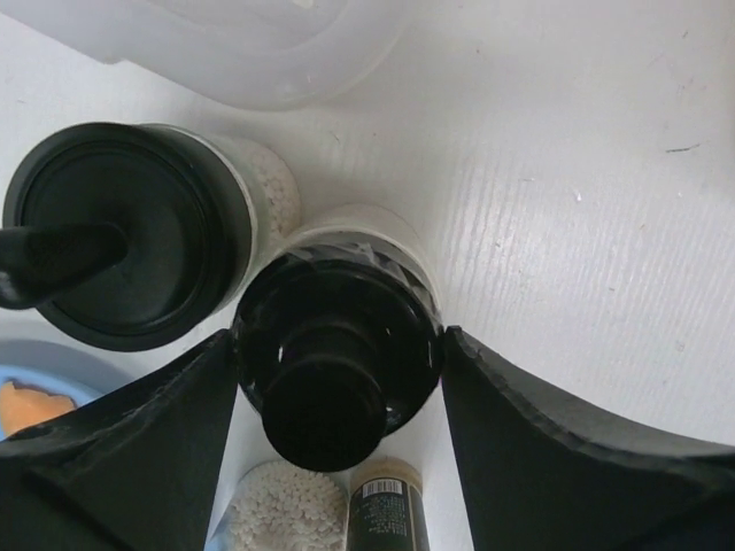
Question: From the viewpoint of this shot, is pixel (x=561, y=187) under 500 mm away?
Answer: yes

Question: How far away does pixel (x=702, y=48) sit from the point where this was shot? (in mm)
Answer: Pixel (x=702, y=48) is at a depth of 213 mm.

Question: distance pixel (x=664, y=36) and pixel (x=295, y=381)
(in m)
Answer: Measured in 3D, the distance from pixel (x=664, y=36) to pixel (x=295, y=381) is 0.217 m.

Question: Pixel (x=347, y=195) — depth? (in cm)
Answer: The distance from the camera to pixel (x=347, y=195) is 23.1 cm.

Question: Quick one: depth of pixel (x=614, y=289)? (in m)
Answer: The camera sees pixel (x=614, y=289) at a depth of 0.235 m.

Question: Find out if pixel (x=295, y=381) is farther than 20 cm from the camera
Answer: no

